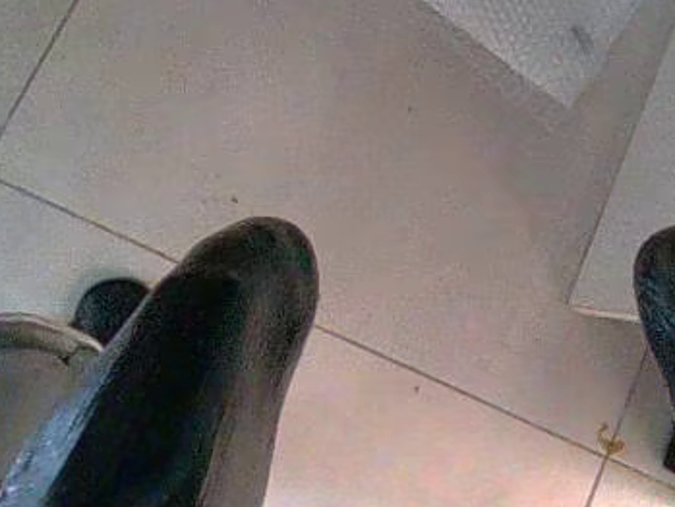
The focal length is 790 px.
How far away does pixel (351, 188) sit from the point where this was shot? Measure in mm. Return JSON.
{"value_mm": 680}
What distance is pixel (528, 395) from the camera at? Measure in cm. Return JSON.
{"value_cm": 69.7}
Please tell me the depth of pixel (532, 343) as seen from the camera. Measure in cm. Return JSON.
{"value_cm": 69.8}
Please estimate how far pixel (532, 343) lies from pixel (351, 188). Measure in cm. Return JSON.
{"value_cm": 21.5}
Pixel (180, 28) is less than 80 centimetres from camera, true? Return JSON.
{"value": true}
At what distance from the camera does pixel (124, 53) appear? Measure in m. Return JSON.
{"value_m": 0.656}
